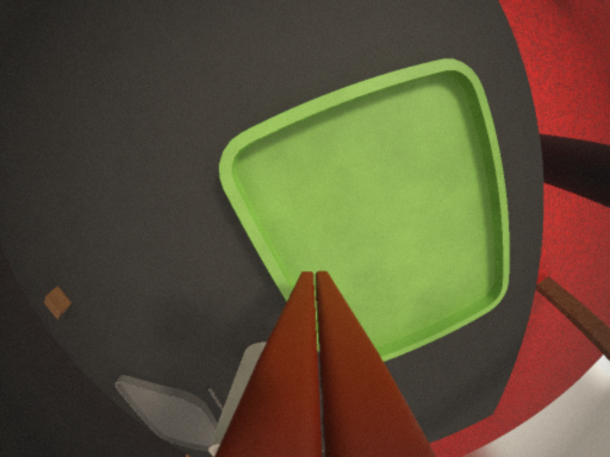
(1) What distance is the surface at <517, 148> from the camera at? Reply in plain English.
Solution: In camera coordinates, the surface at <517, 148> has a depth of 15.0cm.
(2) For the surface at <415, 108> and the block at pixel <57, 302>, which is farther from the camera? Reply in plain English.
Solution: Comparing the block at pixel <57, 302> and the surface at <415, 108>, the more distant object is the block at pixel <57, 302>.
(3) In terms of distance from the camera, does the surface at <209, 57> exceed the surface at <443, 271>? True or false?
Solution: false
(4) Report the depth value at the tray at pixel <383, 200>. Reply in plain English.
Solution: From the look of it, the tray at pixel <383, 200> is 16.4cm from the camera.
(5) What is the distance between the block at pixel <57, 302> and the tray at pixel <383, 200>, measured point to point? Reply in plain English.
Solution: distance from the block at pixel <57, 302> to the tray at pixel <383, 200> is roughly 36.1cm
(6) What's the camera depth reading for the surface at <299, 154>? Reply in plain English.
Solution: The distance from the camera to the surface at <299, 154> is 15.3cm.
